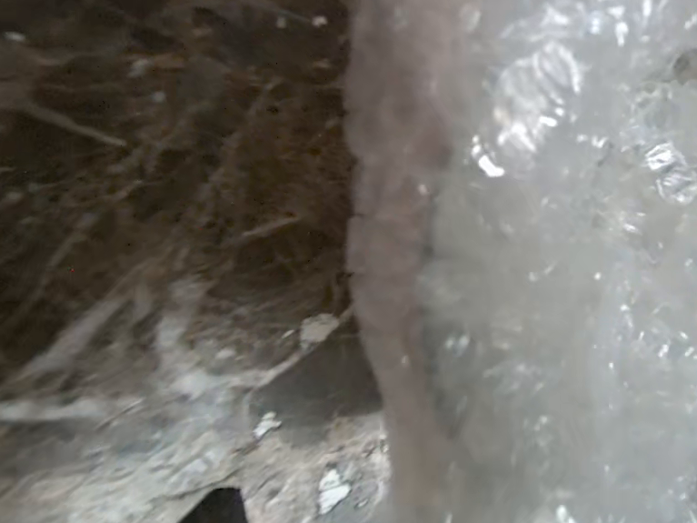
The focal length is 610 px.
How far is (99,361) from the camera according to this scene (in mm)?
143

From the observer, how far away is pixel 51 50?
13.0cm

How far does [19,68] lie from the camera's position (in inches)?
5.09

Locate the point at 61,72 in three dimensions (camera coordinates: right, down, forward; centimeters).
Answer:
(-5.3, -3.5, 13.2)

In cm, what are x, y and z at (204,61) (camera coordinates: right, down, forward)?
(-3.0, -4.1, 14.0)

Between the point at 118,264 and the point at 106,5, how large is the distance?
0.159 feet

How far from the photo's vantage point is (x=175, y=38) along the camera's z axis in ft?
0.45

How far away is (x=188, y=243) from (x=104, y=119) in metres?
0.03

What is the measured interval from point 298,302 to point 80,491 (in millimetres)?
53

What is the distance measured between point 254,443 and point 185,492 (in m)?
0.02

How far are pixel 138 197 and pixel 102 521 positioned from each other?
0.06m

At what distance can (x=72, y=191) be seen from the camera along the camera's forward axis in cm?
13.6

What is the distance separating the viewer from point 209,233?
0.481ft

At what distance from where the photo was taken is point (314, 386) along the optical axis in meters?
0.16

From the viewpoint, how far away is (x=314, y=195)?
15.4cm

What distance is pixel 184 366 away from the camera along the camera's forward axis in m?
0.15

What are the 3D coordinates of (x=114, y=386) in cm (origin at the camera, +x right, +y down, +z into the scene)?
(-4.5, 2.2, 14.5)

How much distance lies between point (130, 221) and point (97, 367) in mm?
28

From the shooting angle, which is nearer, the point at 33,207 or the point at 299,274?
the point at 33,207
